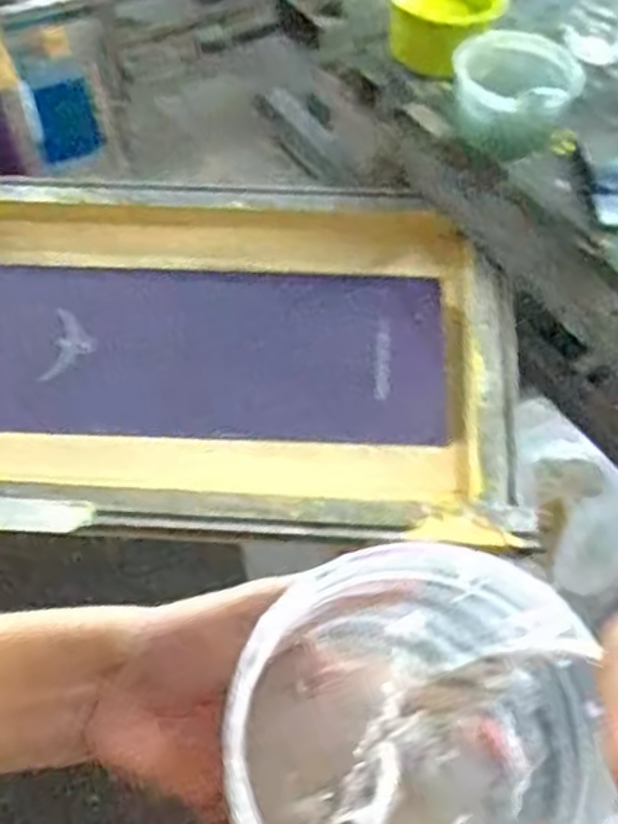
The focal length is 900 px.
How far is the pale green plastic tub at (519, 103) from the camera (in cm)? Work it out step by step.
Opposite edges: (453, 82), (585, 82)
Physical size ≈ 13.0 cm
Size in pixels = 585 − 453 = 132 px
Depth = focal length × physical size / size in pixels = 900 × 13.0 / 132 = 88.6 cm
